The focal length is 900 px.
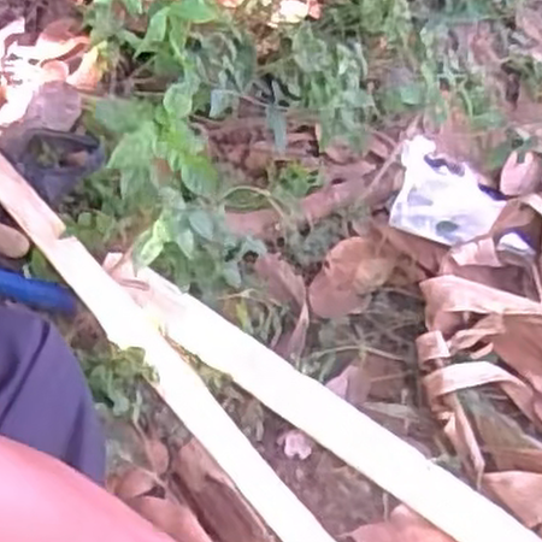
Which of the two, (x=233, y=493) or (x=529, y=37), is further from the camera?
(x=529, y=37)

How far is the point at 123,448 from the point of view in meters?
0.718

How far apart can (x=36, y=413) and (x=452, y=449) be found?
388 millimetres

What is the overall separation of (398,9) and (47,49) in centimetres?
44.1

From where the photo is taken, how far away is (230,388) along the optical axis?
0.791 m

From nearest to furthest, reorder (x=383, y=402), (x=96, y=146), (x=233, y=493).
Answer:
1. (x=233, y=493)
2. (x=383, y=402)
3. (x=96, y=146)

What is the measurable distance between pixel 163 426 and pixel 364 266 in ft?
0.927

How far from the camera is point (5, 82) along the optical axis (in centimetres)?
99.1

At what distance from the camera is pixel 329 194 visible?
37.77 inches

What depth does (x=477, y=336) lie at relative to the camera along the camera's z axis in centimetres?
82.5

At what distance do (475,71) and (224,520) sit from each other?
66.6 centimetres

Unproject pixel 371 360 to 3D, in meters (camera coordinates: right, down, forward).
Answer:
(0.091, 0.082, 0.833)

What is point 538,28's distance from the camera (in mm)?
1288

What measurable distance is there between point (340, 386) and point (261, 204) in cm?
21.1

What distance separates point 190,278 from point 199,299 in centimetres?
2.1

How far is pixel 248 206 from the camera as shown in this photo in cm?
92.5

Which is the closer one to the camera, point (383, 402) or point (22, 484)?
point (22, 484)

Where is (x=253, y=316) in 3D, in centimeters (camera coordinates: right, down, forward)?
(-1.7, 4.3, 85.2)

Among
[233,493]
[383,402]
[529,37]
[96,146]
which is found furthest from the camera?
[529,37]

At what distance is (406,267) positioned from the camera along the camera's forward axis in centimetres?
93.7

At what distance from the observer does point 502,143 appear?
3.493ft

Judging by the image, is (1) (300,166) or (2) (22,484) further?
(1) (300,166)

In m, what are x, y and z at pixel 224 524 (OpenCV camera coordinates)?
(-0.036, 0.195, 0.691)
